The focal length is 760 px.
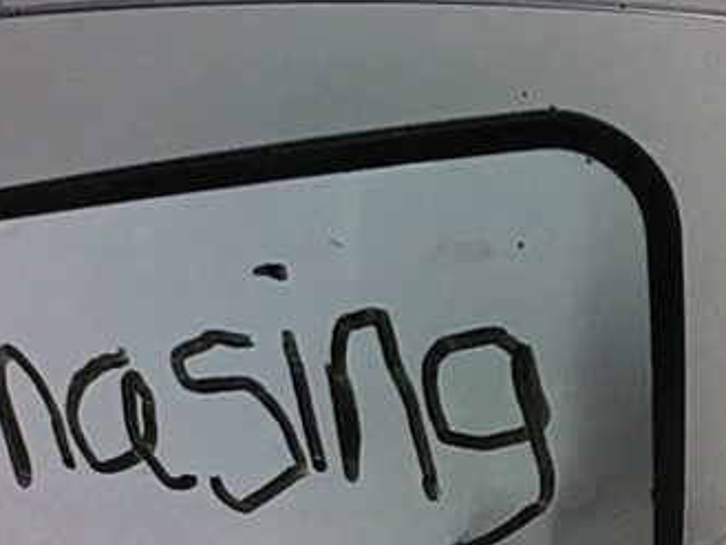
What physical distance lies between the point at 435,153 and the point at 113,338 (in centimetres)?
7.1

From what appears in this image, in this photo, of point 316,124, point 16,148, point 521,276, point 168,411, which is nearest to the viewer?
point 521,276

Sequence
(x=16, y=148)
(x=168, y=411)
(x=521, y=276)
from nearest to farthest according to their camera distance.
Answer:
(x=521, y=276) → (x=168, y=411) → (x=16, y=148)

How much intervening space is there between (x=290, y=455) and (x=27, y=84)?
1.922ft

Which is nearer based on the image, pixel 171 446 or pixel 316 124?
pixel 171 446

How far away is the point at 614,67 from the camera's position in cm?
43.9

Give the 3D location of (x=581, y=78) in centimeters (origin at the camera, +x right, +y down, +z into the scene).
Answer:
(13.2, -11.8, 43.9)

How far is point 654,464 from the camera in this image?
0.125 meters

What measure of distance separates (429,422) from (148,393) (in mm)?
54

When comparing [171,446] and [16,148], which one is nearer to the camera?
[171,446]

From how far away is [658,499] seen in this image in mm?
128

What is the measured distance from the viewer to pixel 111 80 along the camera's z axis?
0.578m

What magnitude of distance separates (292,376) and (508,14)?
17.10 inches

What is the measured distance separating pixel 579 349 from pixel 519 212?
25 mm

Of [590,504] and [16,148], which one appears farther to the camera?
[16,148]

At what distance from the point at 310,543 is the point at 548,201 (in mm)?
85

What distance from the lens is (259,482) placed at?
14.5cm

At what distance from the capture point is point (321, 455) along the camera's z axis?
13.9cm

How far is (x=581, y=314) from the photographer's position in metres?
0.118

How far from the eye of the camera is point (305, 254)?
12.5 cm

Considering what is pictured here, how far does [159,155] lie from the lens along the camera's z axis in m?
0.491

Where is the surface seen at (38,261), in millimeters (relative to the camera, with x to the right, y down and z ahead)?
(-62, -2, 137)

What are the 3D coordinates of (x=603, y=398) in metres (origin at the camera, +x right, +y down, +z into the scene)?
(0.040, 0.022, 0.123)
